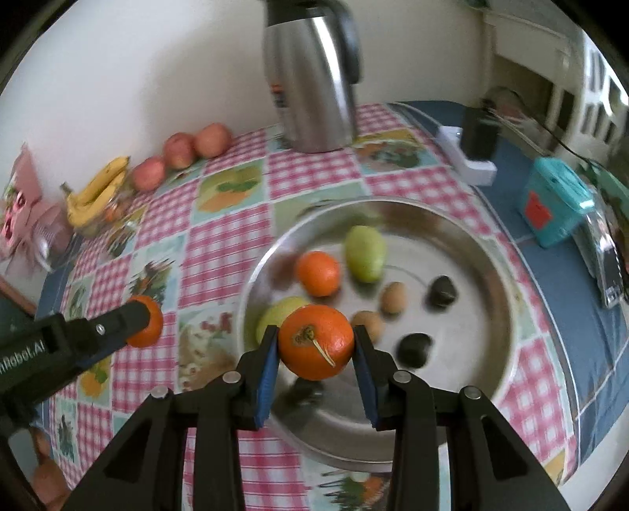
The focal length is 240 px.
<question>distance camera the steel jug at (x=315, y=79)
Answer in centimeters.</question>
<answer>The steel jug at (x=315, y=79) sits about 24.3 cm away.</answer>
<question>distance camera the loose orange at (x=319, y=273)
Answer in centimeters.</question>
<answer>The loose orange at (x=319, y=273) sits about 19.6 cm away.</answer>
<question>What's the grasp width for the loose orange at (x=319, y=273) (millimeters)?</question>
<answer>Roughly 38 mm.</answer>
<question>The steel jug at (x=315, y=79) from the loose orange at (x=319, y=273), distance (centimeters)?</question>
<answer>Estimated: 25.8 cm.</answer>
